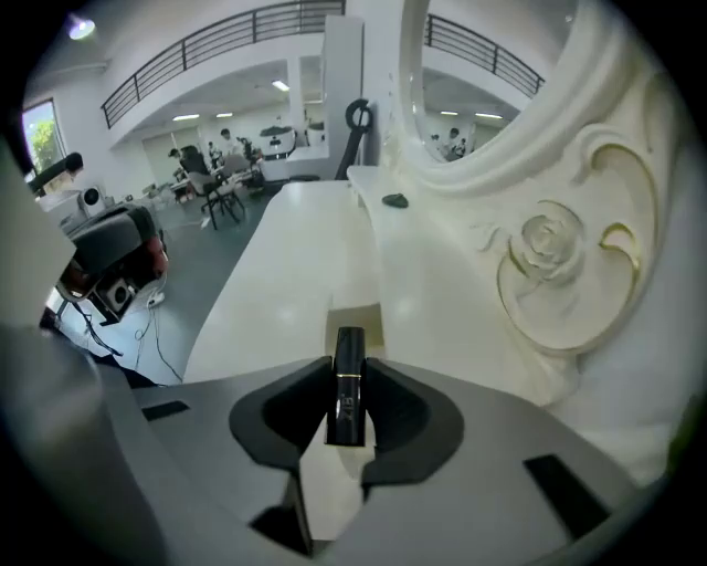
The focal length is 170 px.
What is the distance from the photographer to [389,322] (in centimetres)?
15.7

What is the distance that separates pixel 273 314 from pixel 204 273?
183.9 cm

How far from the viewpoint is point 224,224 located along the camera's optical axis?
2002 mm

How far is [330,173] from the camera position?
4.121 ft

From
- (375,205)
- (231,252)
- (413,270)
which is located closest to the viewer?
(413,270)

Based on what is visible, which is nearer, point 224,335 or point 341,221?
point 224,335

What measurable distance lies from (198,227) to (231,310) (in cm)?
299.7

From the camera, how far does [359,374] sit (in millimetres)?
97

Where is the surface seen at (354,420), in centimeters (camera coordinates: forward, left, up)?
(7.9, -0.2, -8.4)

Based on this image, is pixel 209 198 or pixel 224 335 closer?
pixel 224 335

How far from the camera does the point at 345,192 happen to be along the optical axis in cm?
59.9

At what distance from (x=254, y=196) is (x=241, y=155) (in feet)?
2.449

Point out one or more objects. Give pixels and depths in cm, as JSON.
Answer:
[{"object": "black lipstick tube", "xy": [347, 370], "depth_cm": 9.9}]

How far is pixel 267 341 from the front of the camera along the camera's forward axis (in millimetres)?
219

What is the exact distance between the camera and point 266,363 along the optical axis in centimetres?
19.6

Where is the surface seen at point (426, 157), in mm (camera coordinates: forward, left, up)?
(279, -158, 246)

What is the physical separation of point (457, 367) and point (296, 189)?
0.755 meters

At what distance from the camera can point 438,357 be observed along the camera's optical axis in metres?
0.131
